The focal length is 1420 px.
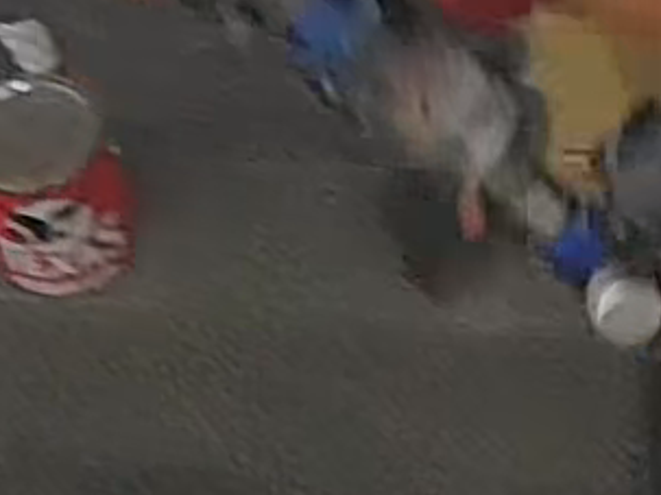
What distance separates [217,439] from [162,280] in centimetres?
20.1

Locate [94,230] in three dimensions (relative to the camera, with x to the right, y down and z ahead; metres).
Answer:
(-0.257, -0.019, 1.552)

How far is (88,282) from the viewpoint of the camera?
160.0 cm

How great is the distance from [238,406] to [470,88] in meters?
1.211

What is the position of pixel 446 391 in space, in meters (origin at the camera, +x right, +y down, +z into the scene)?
(0.121, 0.150, 1.471)

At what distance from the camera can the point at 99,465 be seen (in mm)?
1520

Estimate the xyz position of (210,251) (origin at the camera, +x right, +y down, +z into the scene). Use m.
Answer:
(-0.136, 0.005, 1.604)

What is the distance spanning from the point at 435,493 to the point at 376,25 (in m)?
1.143

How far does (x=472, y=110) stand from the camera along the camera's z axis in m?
0.376

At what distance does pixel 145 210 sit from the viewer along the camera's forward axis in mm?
1571

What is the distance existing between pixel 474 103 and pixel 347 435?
1198mm

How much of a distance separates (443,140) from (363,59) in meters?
0.033

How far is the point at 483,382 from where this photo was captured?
1.467 metres

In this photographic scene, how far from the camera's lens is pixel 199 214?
5.181 ft

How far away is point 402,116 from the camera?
37.2cm

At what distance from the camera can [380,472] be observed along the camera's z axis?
4.849 ft

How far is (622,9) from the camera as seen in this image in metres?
0.340
